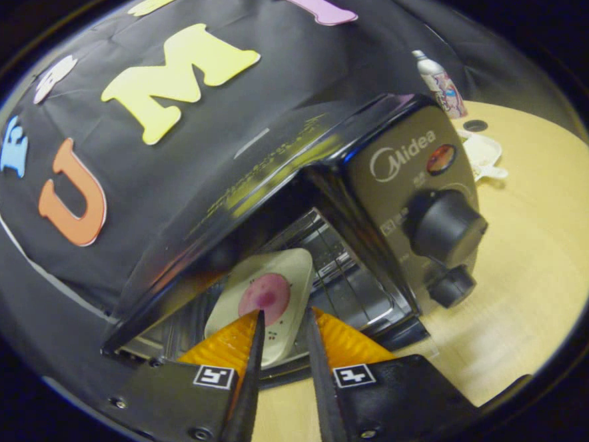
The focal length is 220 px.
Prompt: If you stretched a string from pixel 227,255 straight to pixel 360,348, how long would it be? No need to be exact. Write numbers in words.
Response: eighty-two millimetres

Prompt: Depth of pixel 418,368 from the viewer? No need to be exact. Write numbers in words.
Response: fifty-four millimetres

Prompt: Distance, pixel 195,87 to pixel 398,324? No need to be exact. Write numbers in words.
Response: five hundred sixty-seven millimetres

